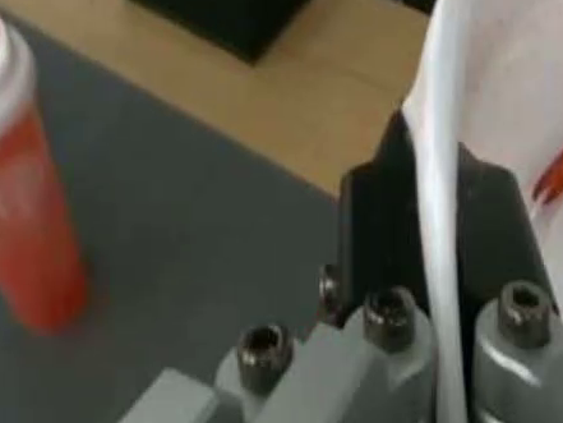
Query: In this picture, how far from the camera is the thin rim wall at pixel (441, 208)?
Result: Approximately 10.4 cm
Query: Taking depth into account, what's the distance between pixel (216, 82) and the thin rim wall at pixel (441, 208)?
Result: Approximately 60.7 cm
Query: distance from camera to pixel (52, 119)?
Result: Approximately 67.6 cm
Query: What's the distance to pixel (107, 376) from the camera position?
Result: Approximately 52.1 cm
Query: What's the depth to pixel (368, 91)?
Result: Approximately 66.7 cm
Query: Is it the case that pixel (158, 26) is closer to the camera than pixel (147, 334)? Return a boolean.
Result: False
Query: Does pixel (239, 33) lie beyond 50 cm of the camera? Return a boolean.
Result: True
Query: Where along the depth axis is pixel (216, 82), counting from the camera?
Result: Approximately 69.4 cm
